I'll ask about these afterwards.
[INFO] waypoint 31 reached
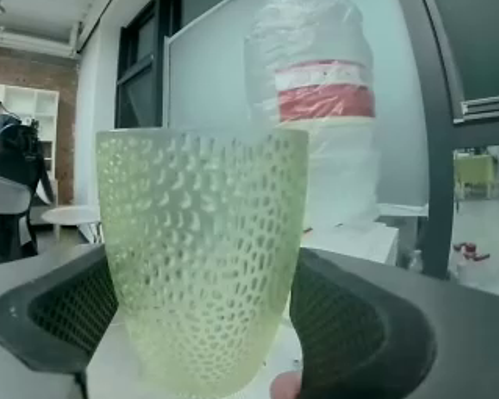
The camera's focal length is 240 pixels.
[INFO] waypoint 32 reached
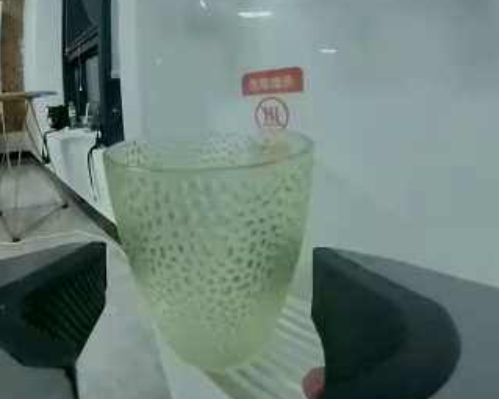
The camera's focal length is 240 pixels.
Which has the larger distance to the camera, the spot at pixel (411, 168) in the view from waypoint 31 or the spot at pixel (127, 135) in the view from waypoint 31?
The spot at pixel (411, 168) in the view from waypoint 31.
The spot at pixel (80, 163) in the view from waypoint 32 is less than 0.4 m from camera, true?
No.
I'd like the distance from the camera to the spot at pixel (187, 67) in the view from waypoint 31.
1.46 m.
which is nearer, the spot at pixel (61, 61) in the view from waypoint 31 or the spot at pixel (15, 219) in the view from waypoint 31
The spot at pixel (15, 219) in the view from waypoint 31.
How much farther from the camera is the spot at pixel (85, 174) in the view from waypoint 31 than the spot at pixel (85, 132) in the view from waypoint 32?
0.95 m.
